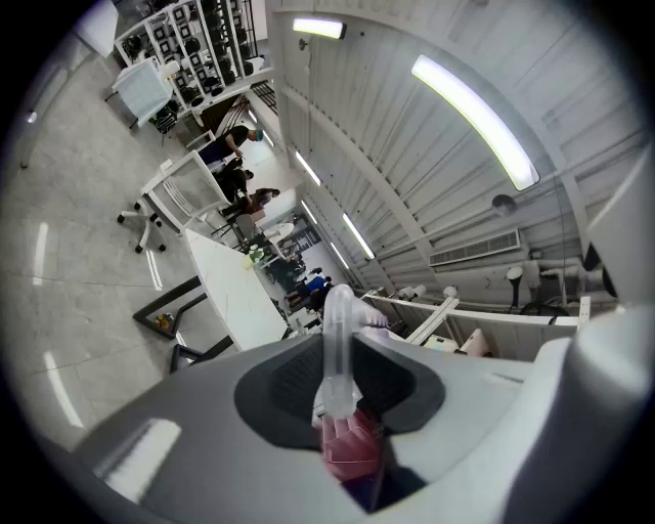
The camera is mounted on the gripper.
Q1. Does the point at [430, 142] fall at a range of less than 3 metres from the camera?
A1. Yes.

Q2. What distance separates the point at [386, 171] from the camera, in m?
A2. Approx. 2.12 metres.

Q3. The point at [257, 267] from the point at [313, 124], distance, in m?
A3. Approx. 3.88 metres.

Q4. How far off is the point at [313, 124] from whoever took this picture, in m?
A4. Approx. 2.86 metres.

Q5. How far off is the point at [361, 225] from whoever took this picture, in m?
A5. Approx. 3.86 metres.

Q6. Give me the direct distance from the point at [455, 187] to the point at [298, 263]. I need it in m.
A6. Approx. 4.34 metres.

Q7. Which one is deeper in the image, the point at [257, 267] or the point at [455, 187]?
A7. The point at [257, 267].

